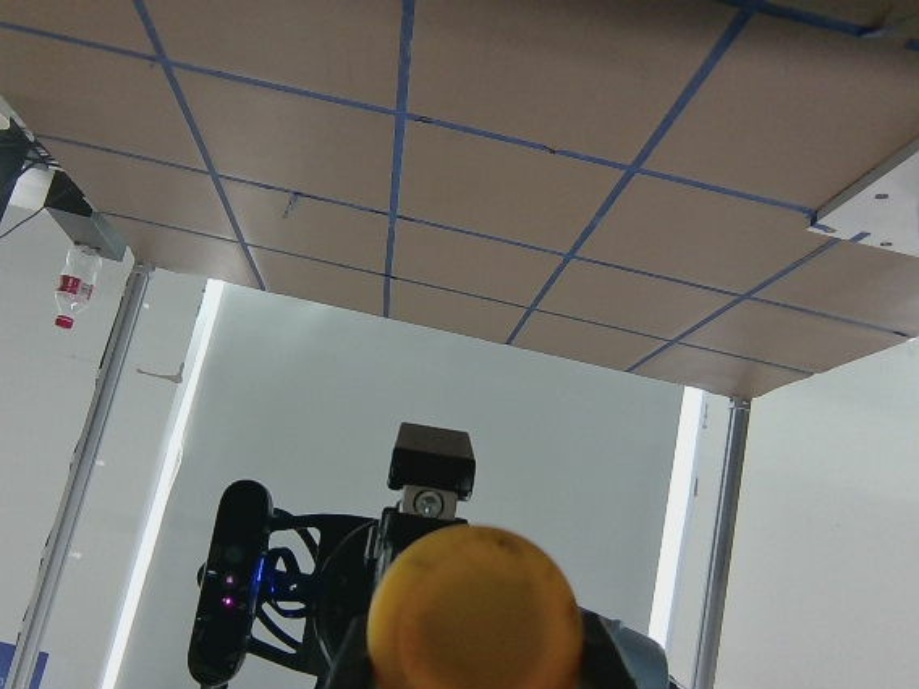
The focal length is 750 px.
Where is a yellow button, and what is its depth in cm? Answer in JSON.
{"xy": [473, 618], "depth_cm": 13.4}
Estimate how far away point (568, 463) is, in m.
2.14
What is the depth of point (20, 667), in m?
1.30
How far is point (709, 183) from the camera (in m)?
0.75
